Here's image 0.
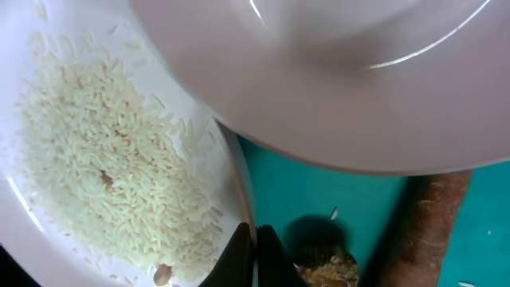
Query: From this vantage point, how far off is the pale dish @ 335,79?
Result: 9.4 cm
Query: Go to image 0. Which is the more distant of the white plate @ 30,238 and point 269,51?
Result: the white plate @ 30,238
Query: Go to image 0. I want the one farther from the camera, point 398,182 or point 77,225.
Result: point 77,225
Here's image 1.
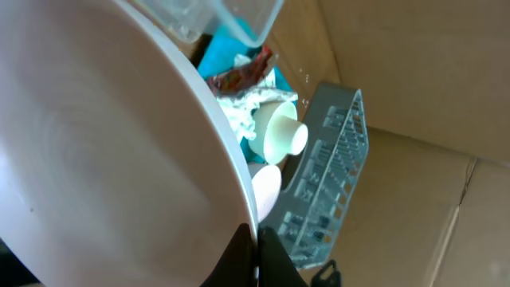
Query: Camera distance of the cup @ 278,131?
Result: 45.1 cm
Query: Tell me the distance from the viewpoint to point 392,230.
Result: 108.8 cm
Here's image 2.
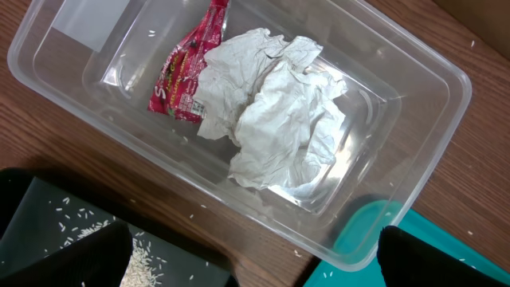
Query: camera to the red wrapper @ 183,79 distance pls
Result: 26.4 cm
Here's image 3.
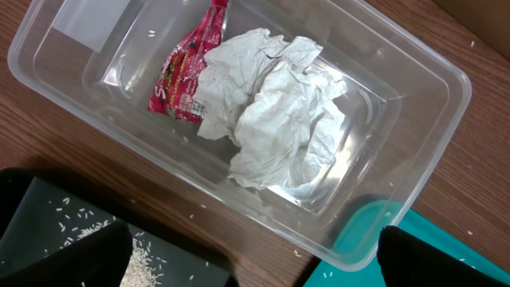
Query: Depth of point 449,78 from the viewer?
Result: 21.0 cm
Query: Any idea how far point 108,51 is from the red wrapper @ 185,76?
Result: 9.0 cm
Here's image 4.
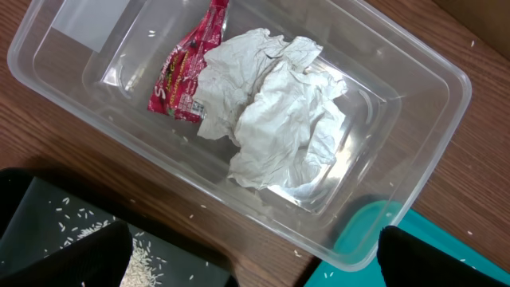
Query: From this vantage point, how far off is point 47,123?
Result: 28.5 cm
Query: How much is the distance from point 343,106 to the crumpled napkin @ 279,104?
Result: 8.5 cm
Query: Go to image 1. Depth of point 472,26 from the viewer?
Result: 45.7 cm
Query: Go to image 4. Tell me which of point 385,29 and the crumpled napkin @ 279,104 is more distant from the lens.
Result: the crumpled napkin @ 279,104
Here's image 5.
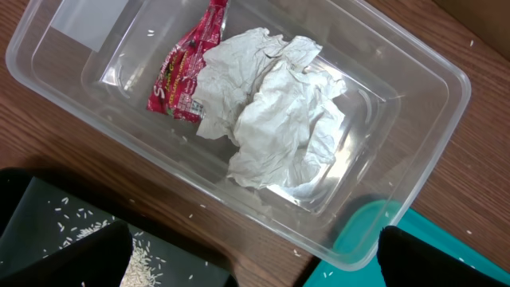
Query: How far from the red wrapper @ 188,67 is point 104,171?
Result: 15.3 cm
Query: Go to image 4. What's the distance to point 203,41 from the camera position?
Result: 25.5 cm
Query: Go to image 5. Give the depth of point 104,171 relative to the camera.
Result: 29.1 cm
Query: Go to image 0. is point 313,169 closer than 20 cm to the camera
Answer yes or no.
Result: yes
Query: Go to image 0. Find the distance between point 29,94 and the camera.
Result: 12.4 cm
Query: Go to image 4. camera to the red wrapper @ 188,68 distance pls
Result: 25.8 cm
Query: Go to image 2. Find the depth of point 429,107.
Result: 24.6 cm
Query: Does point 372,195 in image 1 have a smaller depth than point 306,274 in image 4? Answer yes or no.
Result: no
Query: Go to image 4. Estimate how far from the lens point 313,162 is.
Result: 28.3 cm
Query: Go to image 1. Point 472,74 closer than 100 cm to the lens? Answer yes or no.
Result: yes
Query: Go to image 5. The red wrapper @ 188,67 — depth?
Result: 25.8 cm
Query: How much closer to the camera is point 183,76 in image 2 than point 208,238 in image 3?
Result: 4.2 cm
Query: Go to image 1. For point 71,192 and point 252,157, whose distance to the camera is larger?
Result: point 252,157
